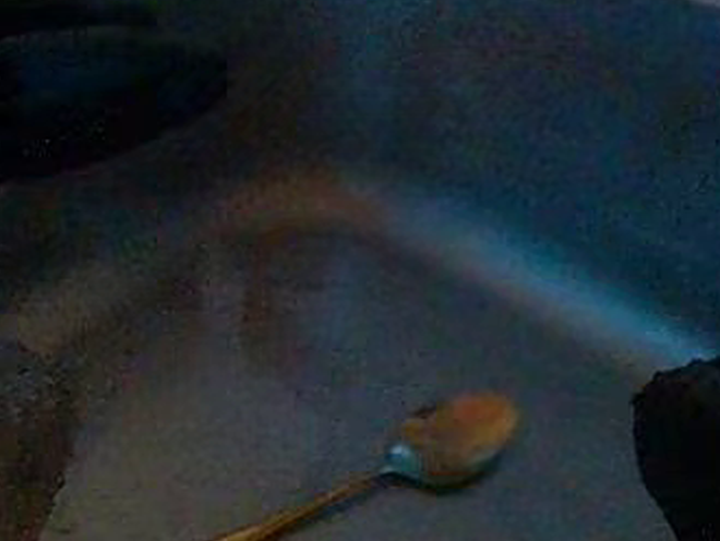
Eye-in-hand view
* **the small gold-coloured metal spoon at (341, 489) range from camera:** 0.375 m
